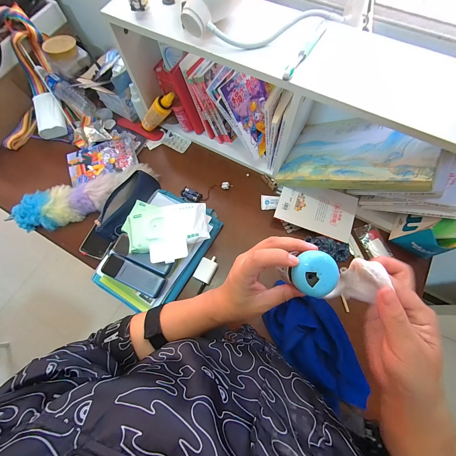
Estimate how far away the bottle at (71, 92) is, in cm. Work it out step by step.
Edges: (36, 67), (98, 117)
Physical span across the view ≈ 27.5 cm
Apparent span = √((98 - 36)² + (117 - 67)²) = 80 px
Focal length ≈ 230 px
Distance = focal length × physical span / apparent span = 230 × 27.5 / 80 = 79.1 cm
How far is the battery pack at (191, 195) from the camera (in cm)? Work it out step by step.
Edges: (180, 191), (202, 200)
Physical span across the view ≈ 7.0 cm
Apparent span = √((202 - 180)² + (200 - 191)²) = 24 px
Distance = focal length × physical span / apparent span = 230 × 7.0 / 24 = 67.1 cm
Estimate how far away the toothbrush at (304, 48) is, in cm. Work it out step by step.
Edges: (326, 22), (283, 80)
Physical span across the view ≈ 13.9 cm
Apparent span = √((326 - 283)² + (80 - 22)²) = 72 px
Distance = focal length × physical span / apparent span = 230 × 13.9 / 72 = 44.4 cm
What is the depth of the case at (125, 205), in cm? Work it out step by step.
Edges: (150, 174), (98, 235)
Physical span across the view ≈ 21.7 cm
Apparent span = √((150 - 98)² + (235 - 174)²) = 80 px
Distance = focal length × physical span / apparent span = 230 × 21.7 / 80 = 62.4 cm
